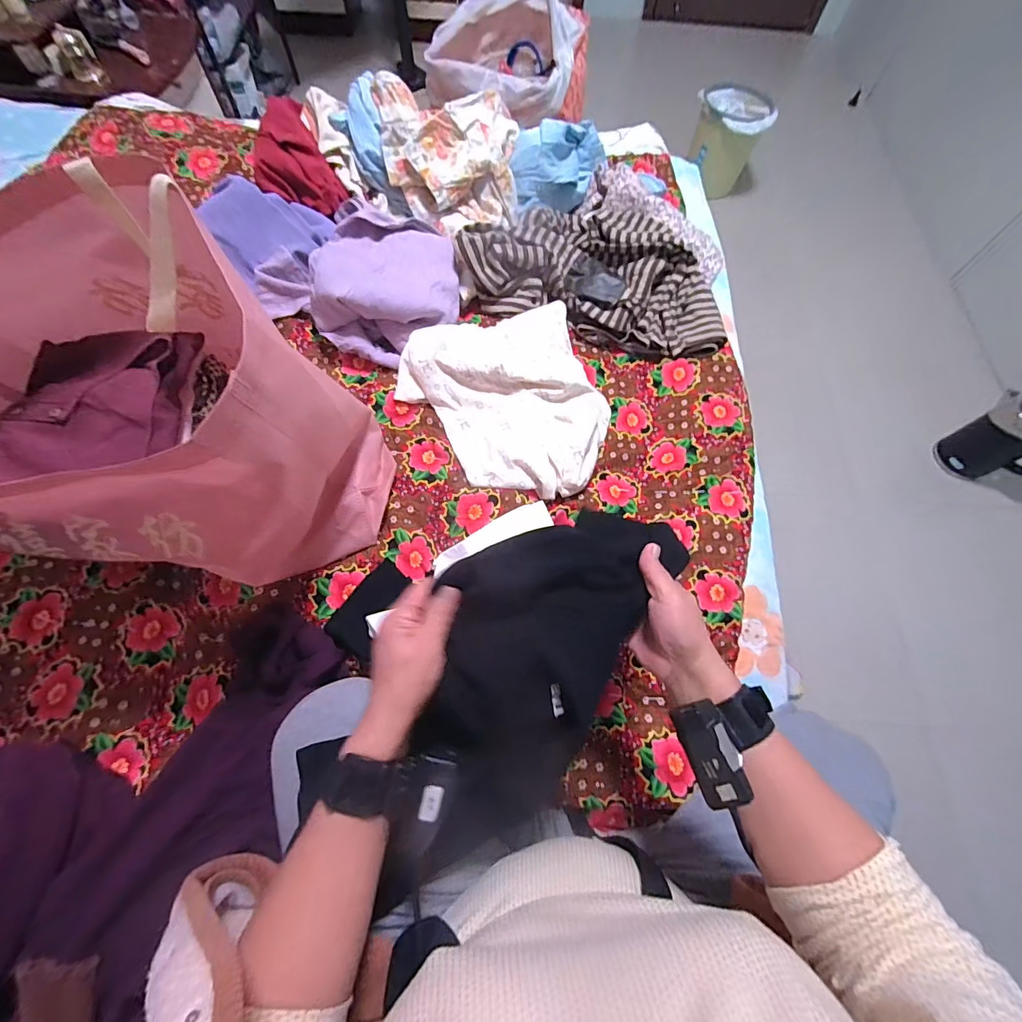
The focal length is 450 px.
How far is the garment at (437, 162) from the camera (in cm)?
77.3
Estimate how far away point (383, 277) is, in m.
0.686
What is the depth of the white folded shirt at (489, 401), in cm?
70.5
